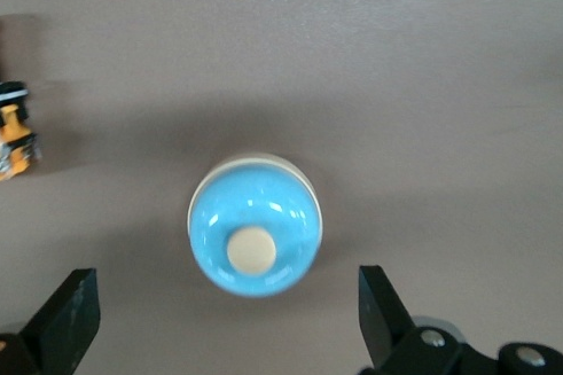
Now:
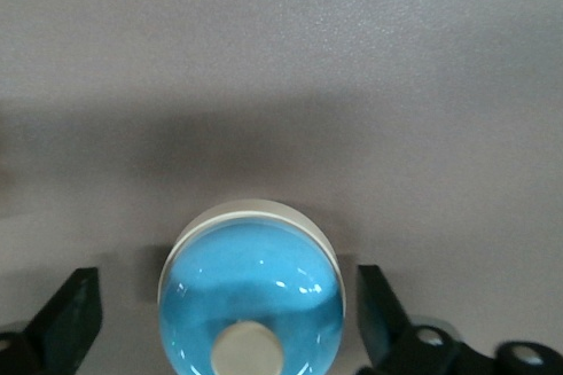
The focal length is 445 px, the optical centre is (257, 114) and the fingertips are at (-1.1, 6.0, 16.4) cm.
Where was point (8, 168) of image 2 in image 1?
[77, 130]
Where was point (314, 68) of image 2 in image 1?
[300, 57]
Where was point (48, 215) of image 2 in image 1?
[107, 164]
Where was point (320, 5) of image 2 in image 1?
[304, 11]
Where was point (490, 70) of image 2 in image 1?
[427, 58]
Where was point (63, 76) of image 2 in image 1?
[118, 63]
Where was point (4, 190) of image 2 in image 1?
[75, 146]
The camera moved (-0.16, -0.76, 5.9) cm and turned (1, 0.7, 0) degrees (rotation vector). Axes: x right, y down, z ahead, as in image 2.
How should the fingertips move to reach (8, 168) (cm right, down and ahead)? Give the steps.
Same point in image 1: (77, 130)
Lens distortion: small
Without the rotation = (77, 130) rotated by (-1, -0.7, 0) degrees = (70, 138)
Parallax in x = 70 - 8 = 62 px
Pixels from centre = 70 - 257 = -187 px
Depth = (focal length × move right - pixels from centre × move ahead) / parallax = (445 × (-0.16) - (-187) × 5.9) / 62 = (-71.2 - (-1103.3)) / 62 = 1032.1 / 62 = 16.6 cm
Right of the camera = (x - centre x) × depth / focal length = (8 - 257) × 16.6 / 445 = -9.3 cm
Down from the camera = (y - centre y) × depth / focal length = (168 - 114) × 16.6 / 445 = 2.0 cm
From the fingertips = (right, down, depth) - fingertips = (-9.3, 2.0, 16.6) - (-1.1, 6.0, 16.4) = (-8.2, -4.0, 0.2) cm
Would the fingertips close on that exact spot? no
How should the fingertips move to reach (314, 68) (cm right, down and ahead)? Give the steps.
Same point in image 1: (300, 57)
Lens distortion: small
Without the rotation = (300, 57) rotated by (-1, -0.7, 0) degrees = (294, 65)
Parallax in x = 294 - 314 = -20 px
Pixels from centre = 294 - 257 = 37 px
Depth = (focal length × move right - pixels from centre × move ahead) / parallax = (445 × (-0.16) - 37 × 5.9) / (-20) = (-71.2 - 218.3) / (-20) = -289.5 / (-20) = 14.5 cm
Right of the camera = (x - centre x) × depth / focal length = (314 - 257) × 14.5 / 445 = 1.9 cm
Down from the camera = (y - centre y) × depth / focal length = (68 - 114) × 14.5 / 445 = -1.5 cm
From the fingertips = (right, down, depth) - fingertips = (1.9, -1.5, 14.5) - (-1.1, 6.0, 16.4) = (3.0, -7.5, -1.9) cm
Would the fingertips close on that exact spot? no
